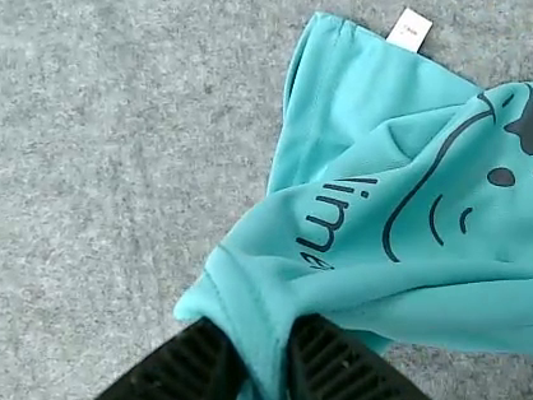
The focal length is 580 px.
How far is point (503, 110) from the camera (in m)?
0.229
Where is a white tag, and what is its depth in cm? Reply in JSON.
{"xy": [412, 28], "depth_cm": 26.1}
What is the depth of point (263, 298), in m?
0.132
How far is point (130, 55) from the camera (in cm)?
28.0
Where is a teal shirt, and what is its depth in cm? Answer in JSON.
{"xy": [496, 235], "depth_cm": 22.2}
